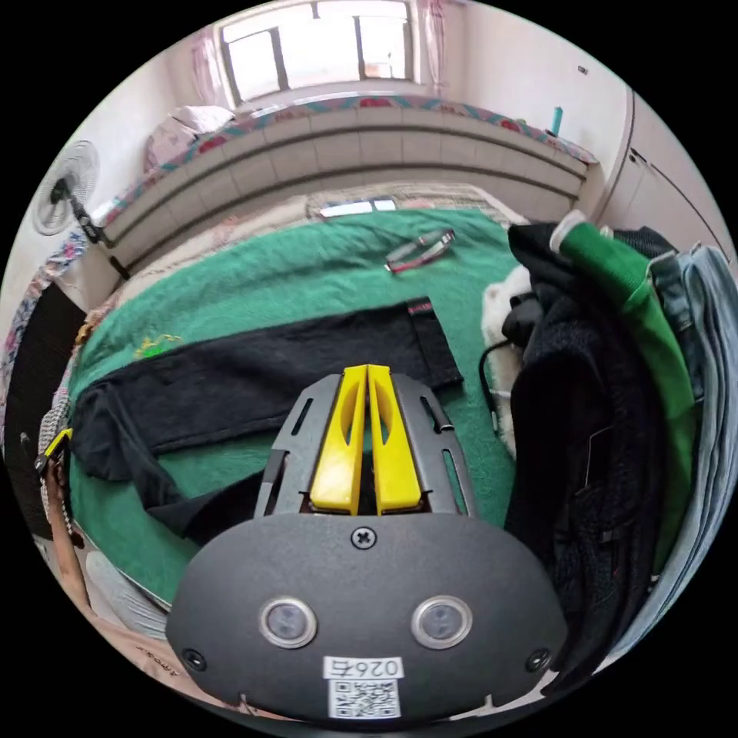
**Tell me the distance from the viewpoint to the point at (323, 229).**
38.7 centimetres.

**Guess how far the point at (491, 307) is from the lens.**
26.9 centimetres.

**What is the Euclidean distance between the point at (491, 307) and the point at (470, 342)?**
6.1 centimetres.

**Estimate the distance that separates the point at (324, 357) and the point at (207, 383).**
18.6 centimetres.

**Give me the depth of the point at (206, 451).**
23.3 centimetres.

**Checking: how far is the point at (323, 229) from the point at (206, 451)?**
45.0 centimetres.

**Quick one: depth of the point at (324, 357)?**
27.6 centimetres.

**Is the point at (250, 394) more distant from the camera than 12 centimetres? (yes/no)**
Yes.

